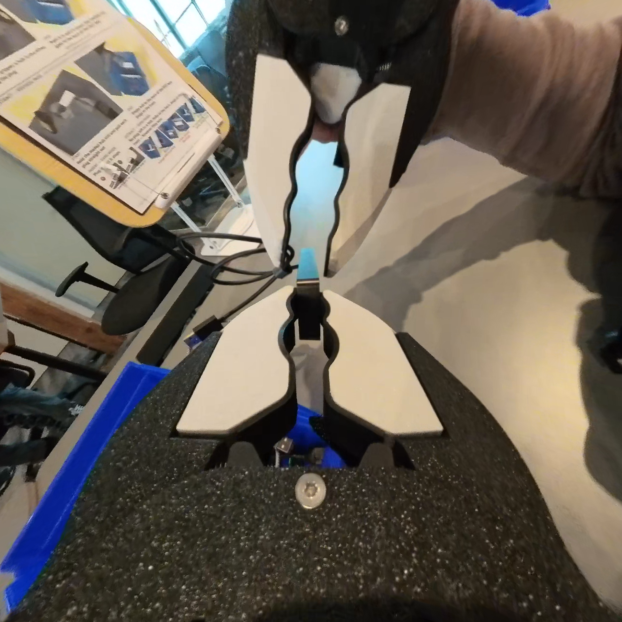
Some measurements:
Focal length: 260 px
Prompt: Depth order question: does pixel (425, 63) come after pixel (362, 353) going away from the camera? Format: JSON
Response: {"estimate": true}

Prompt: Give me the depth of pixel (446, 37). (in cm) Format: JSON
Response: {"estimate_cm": 10.8}

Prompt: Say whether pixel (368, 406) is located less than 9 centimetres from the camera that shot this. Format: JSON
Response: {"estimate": true}

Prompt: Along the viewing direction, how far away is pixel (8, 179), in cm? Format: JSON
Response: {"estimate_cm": 256.8}

